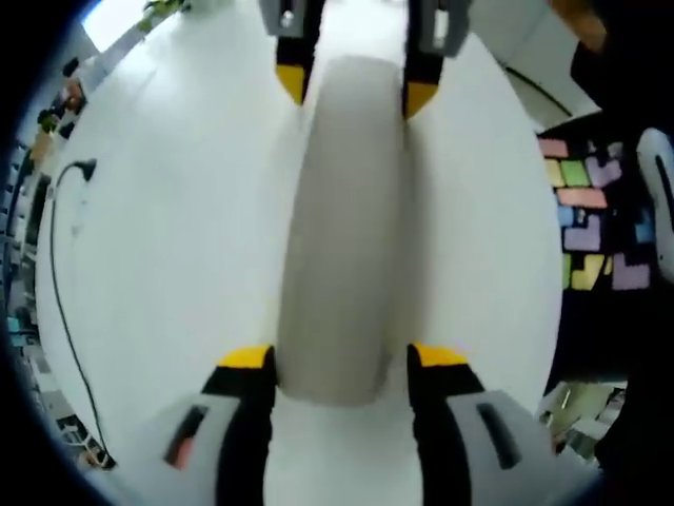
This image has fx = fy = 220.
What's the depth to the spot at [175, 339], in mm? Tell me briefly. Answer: Its depth is about 117 mm.
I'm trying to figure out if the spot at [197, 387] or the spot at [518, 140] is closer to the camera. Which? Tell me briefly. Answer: The spot at [197, 387] is closer.
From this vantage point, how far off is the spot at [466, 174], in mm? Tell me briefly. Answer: Approximately 139 mm.
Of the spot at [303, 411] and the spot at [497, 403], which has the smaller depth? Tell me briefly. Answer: The nearer one is the spot at [497, 403].
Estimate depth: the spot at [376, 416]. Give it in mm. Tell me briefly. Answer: It's about 112 mm away.
